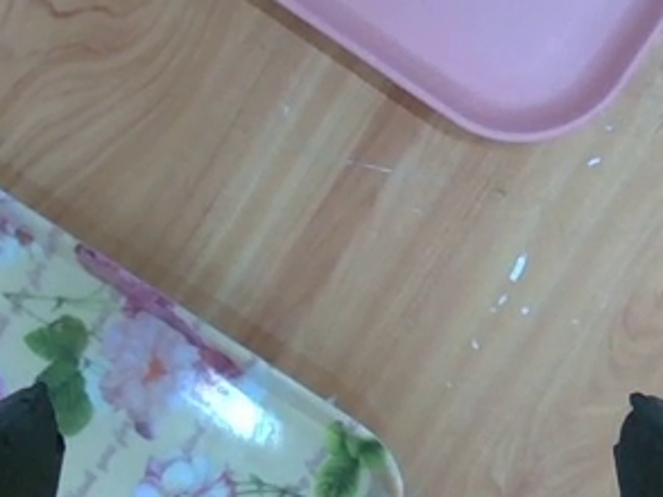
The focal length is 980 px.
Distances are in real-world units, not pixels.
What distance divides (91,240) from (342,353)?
0.083 meters

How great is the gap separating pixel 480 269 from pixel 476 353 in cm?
2.6

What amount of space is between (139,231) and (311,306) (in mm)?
56

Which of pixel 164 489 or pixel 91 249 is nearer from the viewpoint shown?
pixel 91 249

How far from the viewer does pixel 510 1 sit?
0.932 ft

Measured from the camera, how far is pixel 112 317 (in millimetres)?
295

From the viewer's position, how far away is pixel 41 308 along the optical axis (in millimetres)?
295

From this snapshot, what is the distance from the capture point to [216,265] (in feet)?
0.973

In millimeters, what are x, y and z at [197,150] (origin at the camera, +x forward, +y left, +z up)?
(293, 39, 29)

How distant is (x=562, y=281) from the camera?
0.965ft

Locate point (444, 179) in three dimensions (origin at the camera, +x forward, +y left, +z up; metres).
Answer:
(0.292, -0.034, 0.020)

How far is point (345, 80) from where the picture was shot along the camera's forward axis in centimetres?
28.9

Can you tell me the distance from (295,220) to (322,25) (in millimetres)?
57

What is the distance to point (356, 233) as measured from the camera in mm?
294

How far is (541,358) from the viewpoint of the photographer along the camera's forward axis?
0.974 feet

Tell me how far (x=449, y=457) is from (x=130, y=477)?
9.9 cm

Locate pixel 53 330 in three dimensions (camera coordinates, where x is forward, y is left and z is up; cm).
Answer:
(29.6, 8.4, -2.5)

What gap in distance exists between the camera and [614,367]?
297 mm

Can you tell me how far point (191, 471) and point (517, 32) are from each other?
164 mm
